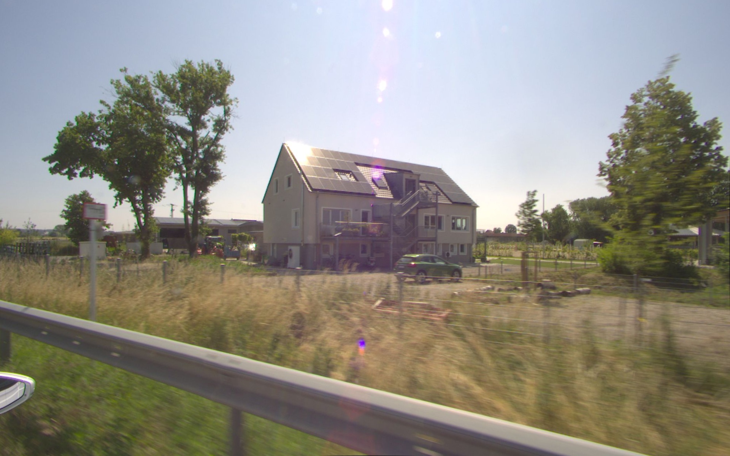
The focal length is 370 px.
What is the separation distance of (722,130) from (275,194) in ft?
117

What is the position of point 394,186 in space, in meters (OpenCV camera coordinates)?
(2.74, -4.45, 35.18)

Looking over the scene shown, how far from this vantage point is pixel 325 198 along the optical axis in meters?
29.7

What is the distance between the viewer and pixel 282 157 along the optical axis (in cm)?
3383

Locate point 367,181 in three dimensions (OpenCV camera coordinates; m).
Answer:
(0.15, -4.68, 33.73)

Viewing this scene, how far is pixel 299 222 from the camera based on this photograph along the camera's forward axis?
30406mm

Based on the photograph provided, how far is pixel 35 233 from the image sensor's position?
23.0m

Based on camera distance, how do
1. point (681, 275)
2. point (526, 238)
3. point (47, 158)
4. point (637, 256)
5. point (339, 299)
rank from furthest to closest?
point (47, 158) > point (681, 275) > point (526, 238) > point (339, 299) > point (637, 256)

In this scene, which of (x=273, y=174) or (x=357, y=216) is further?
(x=273, y=174)

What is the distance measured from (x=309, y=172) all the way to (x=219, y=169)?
9239 millimetres

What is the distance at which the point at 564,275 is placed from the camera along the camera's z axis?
30196mm

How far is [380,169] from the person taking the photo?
123ft

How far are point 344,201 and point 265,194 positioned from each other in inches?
423

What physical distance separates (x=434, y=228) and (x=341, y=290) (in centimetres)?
2513

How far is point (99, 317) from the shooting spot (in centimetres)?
663

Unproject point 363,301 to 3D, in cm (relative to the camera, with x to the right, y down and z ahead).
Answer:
(-5, 133, 775)

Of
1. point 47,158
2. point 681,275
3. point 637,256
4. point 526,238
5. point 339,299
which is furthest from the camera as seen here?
point 47,158

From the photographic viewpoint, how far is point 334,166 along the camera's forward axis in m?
33.4

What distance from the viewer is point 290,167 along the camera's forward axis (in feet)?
106

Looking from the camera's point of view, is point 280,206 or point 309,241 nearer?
point 309,241

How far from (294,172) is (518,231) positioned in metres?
20.5

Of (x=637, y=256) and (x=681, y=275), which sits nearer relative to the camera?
(x=637, y=256)

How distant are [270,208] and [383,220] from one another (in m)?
12.0
